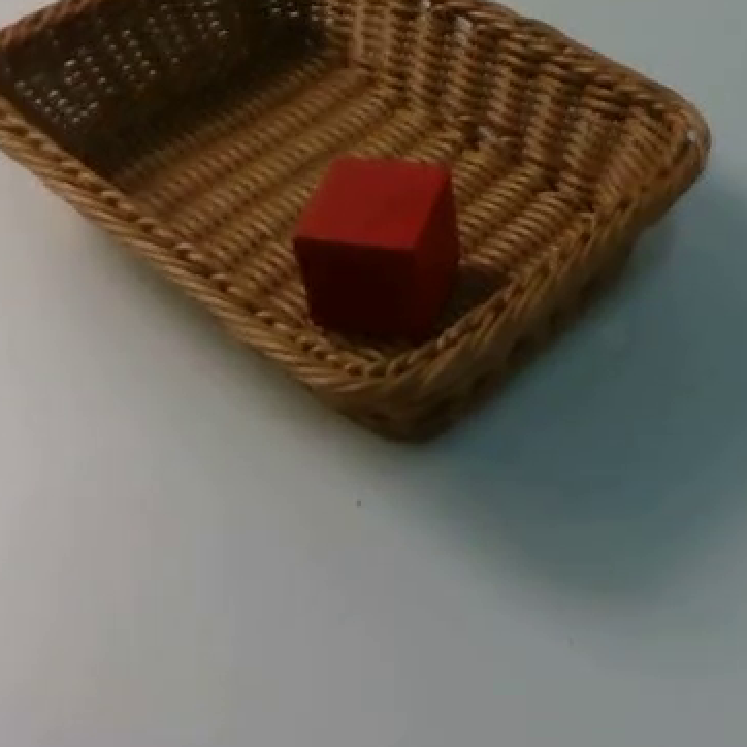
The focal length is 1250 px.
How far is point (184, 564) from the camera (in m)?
0.454
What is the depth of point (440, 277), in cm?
51.1
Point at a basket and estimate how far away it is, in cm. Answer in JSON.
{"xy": [184, 98], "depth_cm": 62.1}
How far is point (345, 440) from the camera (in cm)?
48.7
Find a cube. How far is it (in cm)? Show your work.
Pixel: (376, 228)
Edges: (370, 335), (381, 162)
Size in the image = √((381 − 370)² + (335 − 162)²) = 173 px
True size ≈ 7.0 cm
Distance from the camera = focal length × true size / size in the image = 1250 × 7.0 / 173 = 50.6 cm
